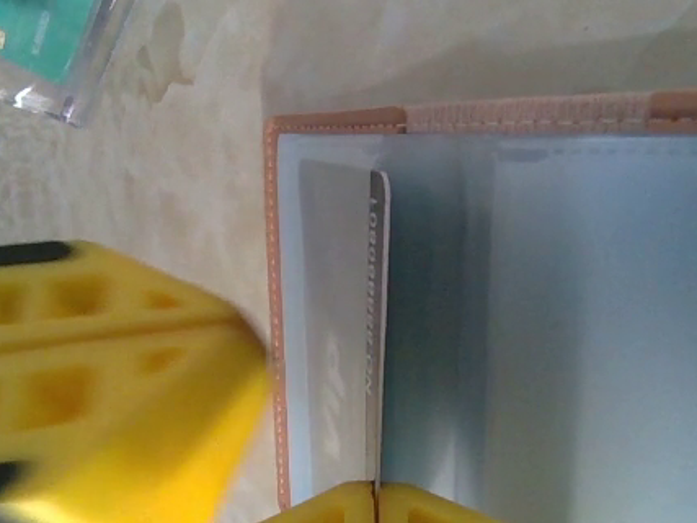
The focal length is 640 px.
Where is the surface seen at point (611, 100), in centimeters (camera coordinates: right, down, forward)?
(3.5, -2.1, 8.4)

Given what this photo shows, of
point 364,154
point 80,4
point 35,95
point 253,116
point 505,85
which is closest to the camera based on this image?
point 505,85

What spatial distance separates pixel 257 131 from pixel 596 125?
0.099 metres

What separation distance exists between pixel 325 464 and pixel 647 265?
9.3 cm

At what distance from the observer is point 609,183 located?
8.2cm

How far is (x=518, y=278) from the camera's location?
96 millimetres

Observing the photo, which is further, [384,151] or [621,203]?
[384,151]

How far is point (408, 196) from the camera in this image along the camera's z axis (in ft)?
0.373

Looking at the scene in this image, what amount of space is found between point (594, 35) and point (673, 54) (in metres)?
0.012

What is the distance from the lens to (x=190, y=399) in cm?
9.2

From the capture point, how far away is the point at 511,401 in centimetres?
9.9

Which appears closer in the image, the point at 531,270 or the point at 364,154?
the point at 531,270

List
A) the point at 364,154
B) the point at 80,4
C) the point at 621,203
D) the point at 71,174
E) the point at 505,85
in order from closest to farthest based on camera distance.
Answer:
the point at 621,203 < the point at 505,85 < the point at 364,154 < the point at 80,4 < the point at 71,174

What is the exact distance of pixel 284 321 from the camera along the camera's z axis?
0.516ft

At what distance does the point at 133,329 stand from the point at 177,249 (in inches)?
4.72

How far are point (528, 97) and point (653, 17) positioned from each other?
0.021 meters

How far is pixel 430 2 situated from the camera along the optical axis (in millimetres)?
112

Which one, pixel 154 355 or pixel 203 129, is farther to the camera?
pixel 203 129

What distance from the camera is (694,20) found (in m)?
0.077

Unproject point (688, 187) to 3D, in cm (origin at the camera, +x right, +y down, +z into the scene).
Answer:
(4.0, -0.9, 7.4)

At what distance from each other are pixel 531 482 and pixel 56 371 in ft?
0.238

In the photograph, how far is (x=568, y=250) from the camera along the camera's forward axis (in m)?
0.088

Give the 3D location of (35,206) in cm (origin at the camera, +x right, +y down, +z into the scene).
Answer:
(-18.2, -3.2, 37.9)
